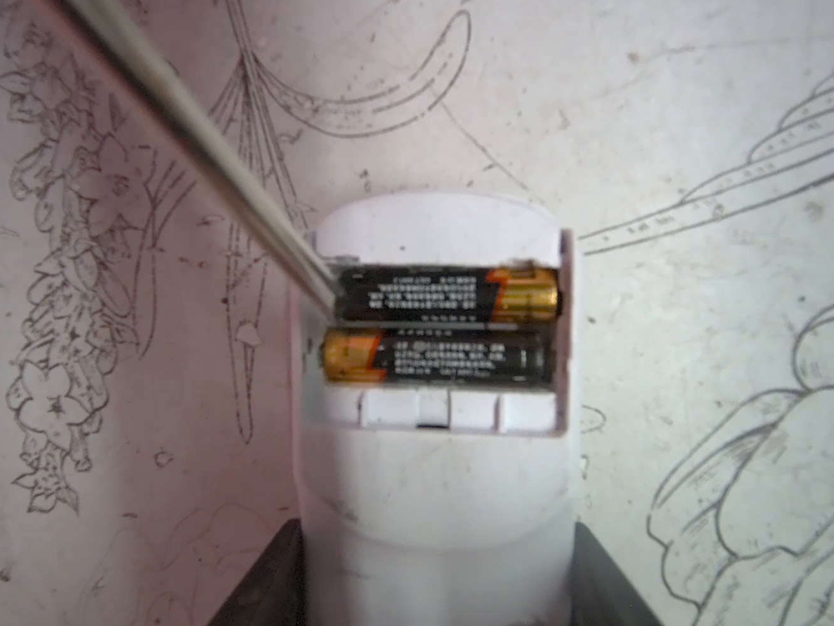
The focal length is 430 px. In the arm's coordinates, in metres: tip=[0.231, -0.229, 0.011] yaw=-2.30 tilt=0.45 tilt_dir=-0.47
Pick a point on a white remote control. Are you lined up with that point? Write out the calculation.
White remote control: at (436, 527)
Where the gripper would land: (429, 552)
Gap right in the picture ≈ 0.003 m
Gap up in the picture ≈ 0.012 m
Picture right, in the arm's axes = (cos(yaw), sin(yaw)) = (cos(-2.30), sin(-2.30)) = (-0.666, -0.746)
Picture up, in the arm's axes = (-sin(yaw), cos(yaw)) = (0.746, -0.666)
Move = gap right × picture right + gap up × picture up = 0.003 × (-0.666, -0.746) + 0.012 × (0.746, -0.666) = (0.007, -0.010) m
Target = tip + move = (0.231, -0.229) + (0.007, -0.010) = (0.238, -0.239) m
Distance to move = √(0.007² + (-0.010)²) = 0.012 m
Lined up (within 0.02 m)? 0.012 < 0.02, so yes
